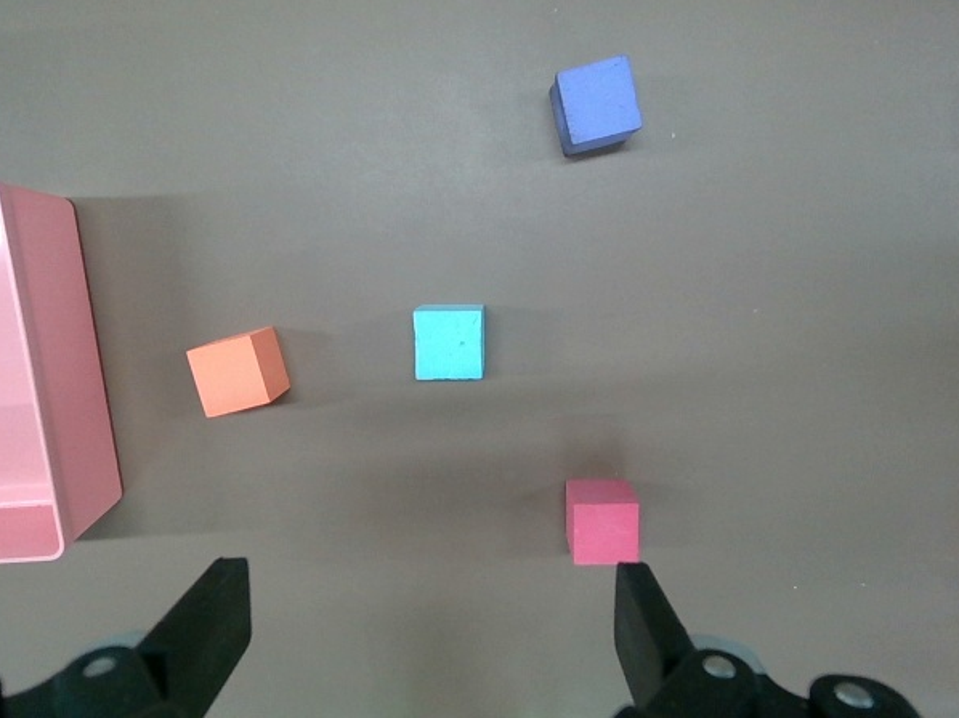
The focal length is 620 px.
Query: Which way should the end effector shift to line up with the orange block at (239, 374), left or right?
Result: left
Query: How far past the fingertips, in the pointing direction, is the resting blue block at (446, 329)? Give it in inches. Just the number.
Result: 14.5
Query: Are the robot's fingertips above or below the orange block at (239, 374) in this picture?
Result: below
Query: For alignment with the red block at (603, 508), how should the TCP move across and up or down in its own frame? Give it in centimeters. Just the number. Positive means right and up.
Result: (+12.4, -12.1)
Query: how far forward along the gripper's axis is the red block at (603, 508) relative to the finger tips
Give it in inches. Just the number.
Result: 14.9
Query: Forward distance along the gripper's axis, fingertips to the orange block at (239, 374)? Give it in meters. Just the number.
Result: 0.375
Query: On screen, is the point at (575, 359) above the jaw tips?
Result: yes
